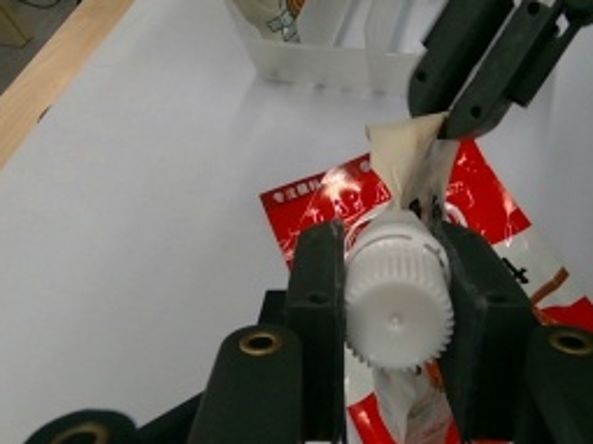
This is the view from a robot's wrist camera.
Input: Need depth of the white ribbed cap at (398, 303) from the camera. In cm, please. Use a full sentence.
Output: Relative to the camera, the white ribbed cap at (398, 303) sits at a depth of 8.3 cm.
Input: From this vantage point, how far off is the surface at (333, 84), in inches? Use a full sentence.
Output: The surface at (333, 84) has a depth from the camera of 16.3 in.
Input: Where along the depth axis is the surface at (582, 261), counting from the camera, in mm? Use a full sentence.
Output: The surface at (582, 261) appears at a camera distance of 299 mm.
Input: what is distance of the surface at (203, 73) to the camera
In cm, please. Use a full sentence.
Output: Along the camera's viewing axis, the surface at (203, 73) is 45.5 cm out.
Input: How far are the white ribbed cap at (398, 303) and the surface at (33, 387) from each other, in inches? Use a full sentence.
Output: The white ribbed cap at (398, 303) and the surface at (33, 387) sit about 12.5 in from each other.
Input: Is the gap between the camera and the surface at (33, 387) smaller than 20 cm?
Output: No
